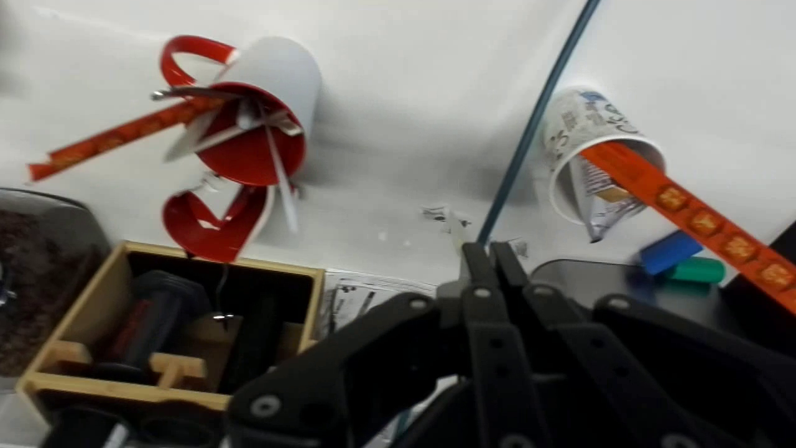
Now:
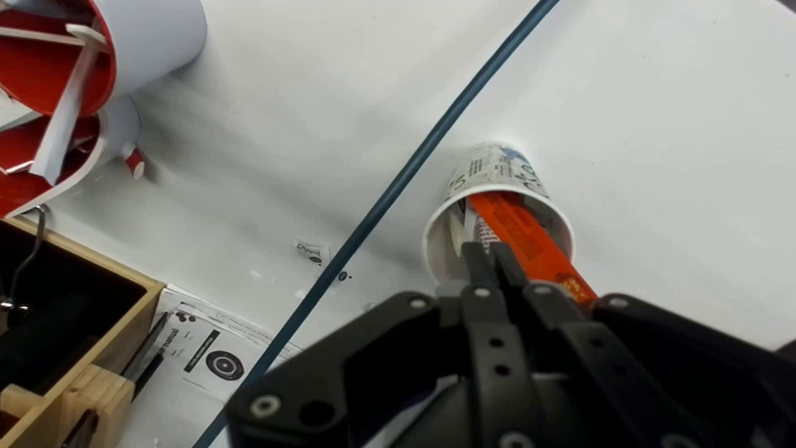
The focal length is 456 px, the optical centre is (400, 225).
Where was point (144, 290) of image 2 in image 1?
[311, 278]
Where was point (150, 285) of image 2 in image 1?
[314, 274]
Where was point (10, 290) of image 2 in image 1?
[217, 306]
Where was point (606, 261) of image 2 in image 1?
[679, 153]
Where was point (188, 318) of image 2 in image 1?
[350, 289]
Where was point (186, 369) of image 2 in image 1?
hidden
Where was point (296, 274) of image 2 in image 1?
[426, 233]
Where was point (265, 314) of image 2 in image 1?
[407, 269]
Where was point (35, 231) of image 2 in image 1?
[221, 259]
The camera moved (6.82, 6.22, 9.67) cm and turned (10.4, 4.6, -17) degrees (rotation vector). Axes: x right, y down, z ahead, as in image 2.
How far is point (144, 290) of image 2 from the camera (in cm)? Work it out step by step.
Same point in image 1: (311, 278)
Lens distortion: small
Without the rotation = (311, 278) rotated by (-10.4, -4.6, 17) degrees = (244, 329)
Disparity in x = 244 - 144 = 100 px
Pixels from centre = 244 - 400 = -156 px
Depth = (focal length × move right - pixels from centre × move ahead) / disparity = (456 × 6.82 - (-156) × 9.67) / 100 = (3109.92 - (-1508.52)) / 100 = 4618.44 / 100 = 46.2 cm
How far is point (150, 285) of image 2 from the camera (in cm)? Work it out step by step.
Same point in image 1: (314, 274)
Lens distortion: small
Without the rotation = (314, 274) rotated by (-10.4, -4.6, 17) degrees = (249, 326)
Disparity in x = 249 - 150 = 99 px
Pixels from centre = 249 - 400 = -151 px
Depth = (focal length × move right - pixels from centre × move ahead) / disparity = (456 × 6.82 - (-151) × 9.67) / 99 = (3109.92 - (-1460.17)) / 99 = 4570.09 / 99 = 46.2 cm
